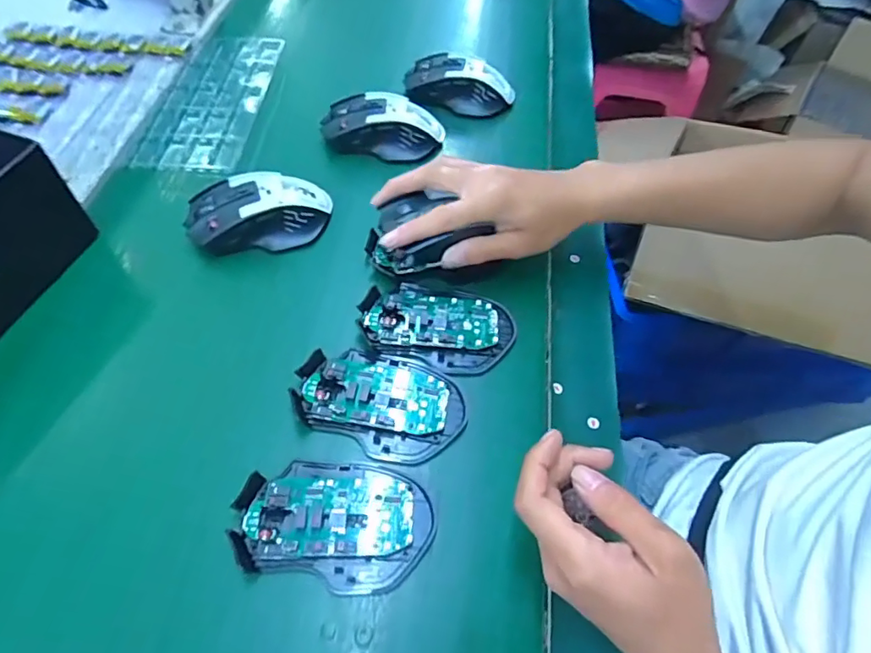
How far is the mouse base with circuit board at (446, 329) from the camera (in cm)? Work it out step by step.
Edge pixels: (362, 300), (509, 349)
Real size ≈ 11.9 cm
Size in the image = √((509 − 362)² + (349 − 300)²) = 155 px
Focal length ≈ 530 px
Distance from the camera = focal length × real size ÷ size in the image = 530 × 11.9 ÷ 155 = 40.7 cm
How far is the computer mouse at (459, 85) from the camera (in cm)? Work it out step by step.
Edge pixels: (406, 72), (513, 104)
Real size ≈ 12.0 cm
Size in the image = √((513 − 406)² + (104 − 72)²) = 112 px
Distance from the camera = focal length × real size ÷ size in the image = 530 × 12.0 ÷ 112 = 56.8 cm
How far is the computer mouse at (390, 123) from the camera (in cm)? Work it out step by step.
Edge pixels: (322, 118), (443, 141)
Real size ≈ 12.0 cm
Size in the image = √((443 − 322)² + (141 − 118)²) = 123 px
Distance from the camera = focal length × real size ÷ size in the image = 530 × 12.0 ÷ 123 = 51.7 cm
